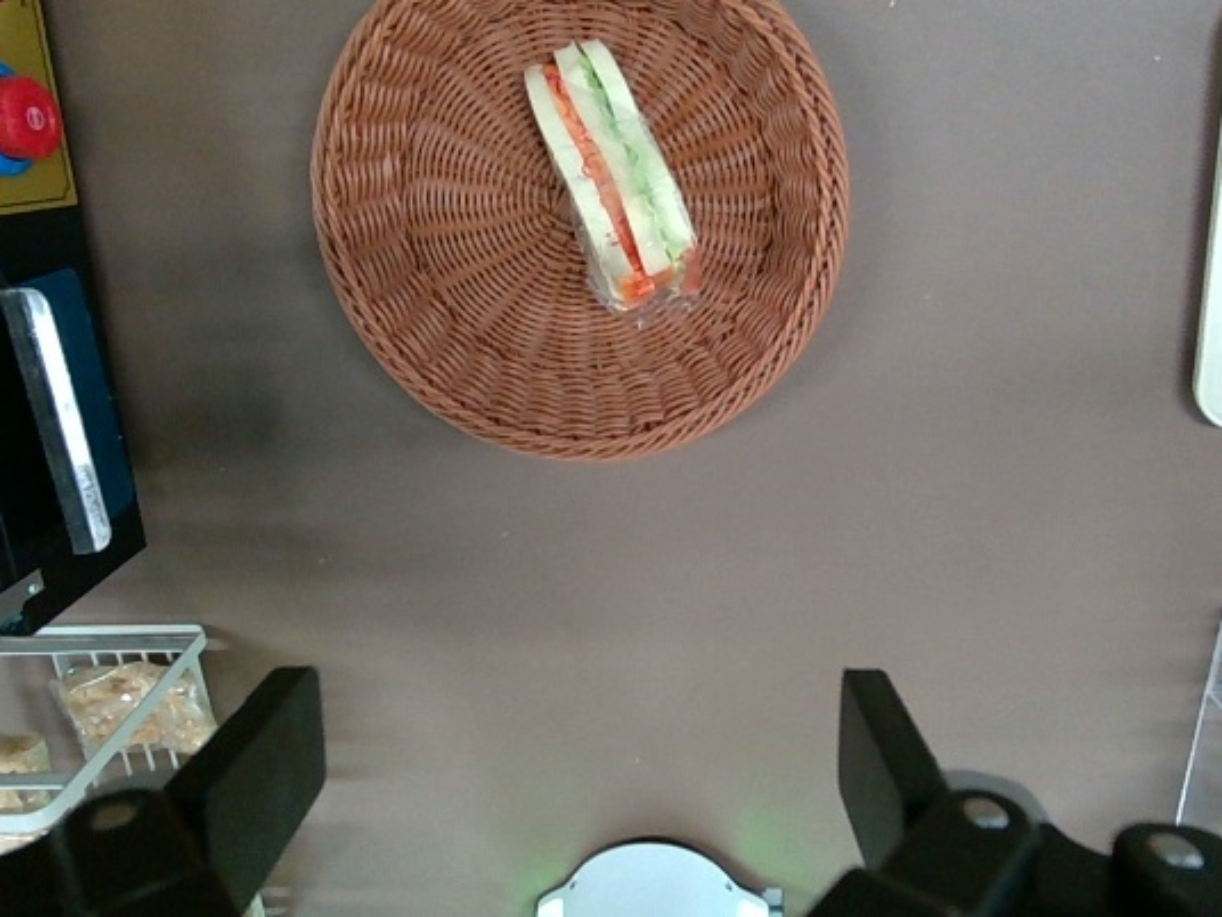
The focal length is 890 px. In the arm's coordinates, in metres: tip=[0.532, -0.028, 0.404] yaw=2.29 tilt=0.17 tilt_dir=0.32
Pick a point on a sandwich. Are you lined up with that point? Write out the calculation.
Sandwich: at (616, 181)
Going straight down, the gripper lands at: (668, 291)
Gap right in the image ≈ -0.022 m
Gap up in the image ≈ 0.067 m
Image right, in the arm's axes = (cos(yaw), sin(yaw)) = (cos(2.29), sin(2.29)) = (-0.659, 0.752)
Image up, in the arm's axes = (-sin(yaw), cos(yaw)) = (-0.752, -0.659)
Move = gap right · image right + gap up · image up = -0.022 · (-0.659, 0.752) + 0.067 · (-0.752, -0.659) = (-0.036, -0.061) m
Target = tip + move = (0.532, -0.028) + (-0.036, -0.061) = (0.496, -0.089) m
Length of the move = √((-0.036)² + (-0.061)²) = 0.071 m
Lined up (within 0.02 m)? 0.071 ≥ 0.02, so no
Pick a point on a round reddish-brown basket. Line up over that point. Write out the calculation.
Round reddish-brown basket: at (420, 226)
Going straight down, the gripper lands at: (668, 291)
Gap right in the image ≈ -0.149 m
Gap up in the image ≈ 0.036 m
Image right, in the arm's axes = (cos(yaw), sin(yaw)) = (cos(2.29), sin(2.29)) = (-0.659, 0.752)
Image up, in the arm's axes = (-sin(yaw), cos(yaw)) = (-0.752, -0.659)
Move = gap right · image right + gap up · image up = -0.149 · (-0.659, 0.752) + 0.036 · (-0.752, -0.659) = (0.071, -0.136) m
Target = tip + move = (0.532, -0.028) + (0.071, -0.136) = (0.603, -0.164) m
Length of the move = √(0.071² + (-0.136)²) = 0.153 m
Lined up before the move (within 0.02 m)? 0.153 ≥ 0.02, so no
